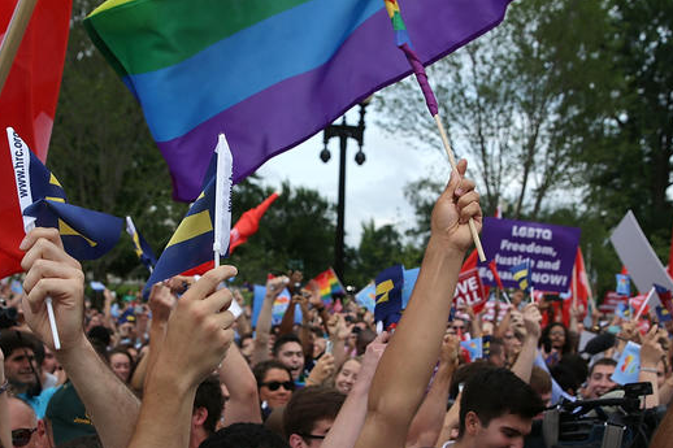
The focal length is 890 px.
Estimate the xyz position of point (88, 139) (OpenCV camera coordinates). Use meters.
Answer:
(-8.71, -2.96, 31.14)

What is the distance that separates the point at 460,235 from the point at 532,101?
2988 cm

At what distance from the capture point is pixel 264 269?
43.2 metres

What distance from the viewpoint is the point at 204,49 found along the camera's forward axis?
4129 mm

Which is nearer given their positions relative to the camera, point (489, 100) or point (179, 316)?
point (179, 316)

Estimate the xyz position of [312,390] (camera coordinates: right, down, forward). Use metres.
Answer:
(-0.14, 0.96, 5.08)

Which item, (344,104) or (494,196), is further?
(494,196)

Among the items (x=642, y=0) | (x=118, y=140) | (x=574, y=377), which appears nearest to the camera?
(x=574, y=377)

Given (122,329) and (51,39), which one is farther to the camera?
(122,329)

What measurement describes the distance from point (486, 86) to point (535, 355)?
2442 centimetres

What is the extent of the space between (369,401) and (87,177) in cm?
3029

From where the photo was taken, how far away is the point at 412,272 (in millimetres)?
6760

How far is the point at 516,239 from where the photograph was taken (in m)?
11.2

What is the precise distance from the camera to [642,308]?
890cm

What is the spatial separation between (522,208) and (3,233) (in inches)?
1182

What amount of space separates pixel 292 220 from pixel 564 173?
154 feet

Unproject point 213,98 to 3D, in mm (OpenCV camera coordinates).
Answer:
(-563, -573, 4082)

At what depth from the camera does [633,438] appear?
14.0 feet

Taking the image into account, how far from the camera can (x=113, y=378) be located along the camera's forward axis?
2.32 metres

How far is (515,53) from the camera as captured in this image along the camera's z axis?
102 feet

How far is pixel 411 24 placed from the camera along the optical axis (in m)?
4.24

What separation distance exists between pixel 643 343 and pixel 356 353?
355 cm

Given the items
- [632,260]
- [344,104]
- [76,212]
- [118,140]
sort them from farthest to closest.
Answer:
[118,140]
[632,260]
[344,104]
[76,212]
